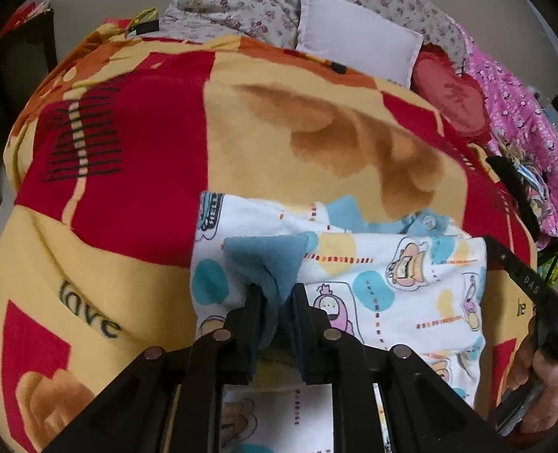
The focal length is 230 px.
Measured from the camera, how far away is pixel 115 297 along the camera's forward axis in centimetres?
11.0

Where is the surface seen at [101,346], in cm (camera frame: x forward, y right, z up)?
(9.4, -11.0, -7.4)

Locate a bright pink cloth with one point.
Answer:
[516,105]

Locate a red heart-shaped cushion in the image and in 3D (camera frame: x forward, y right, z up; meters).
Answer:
(449, 93), at (0.496, 0.564, 0.445)

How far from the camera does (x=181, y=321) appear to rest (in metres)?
0.117

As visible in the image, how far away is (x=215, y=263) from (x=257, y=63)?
0.255 m

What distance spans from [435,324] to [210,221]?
0.544 feet

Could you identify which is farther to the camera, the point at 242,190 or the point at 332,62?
the point at 332,62

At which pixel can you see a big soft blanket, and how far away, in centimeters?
(138,138), 13.9 centimeters

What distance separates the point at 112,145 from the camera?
0.456ft

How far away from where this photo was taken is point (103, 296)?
10.7 cm

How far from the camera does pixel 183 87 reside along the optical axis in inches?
5.20

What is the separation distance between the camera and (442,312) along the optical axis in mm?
127

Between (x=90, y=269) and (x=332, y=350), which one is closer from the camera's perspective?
(x=332, y=350)

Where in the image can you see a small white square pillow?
[356, 37]

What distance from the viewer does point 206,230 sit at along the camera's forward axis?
0.121 metres

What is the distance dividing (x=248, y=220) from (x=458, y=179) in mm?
204

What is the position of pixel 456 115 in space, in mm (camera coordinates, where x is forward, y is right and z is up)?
(511, 583, 367)

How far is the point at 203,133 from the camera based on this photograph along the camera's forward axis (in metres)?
0.140

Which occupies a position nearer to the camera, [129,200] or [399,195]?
[129,200]

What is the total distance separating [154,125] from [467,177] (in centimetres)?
28.9
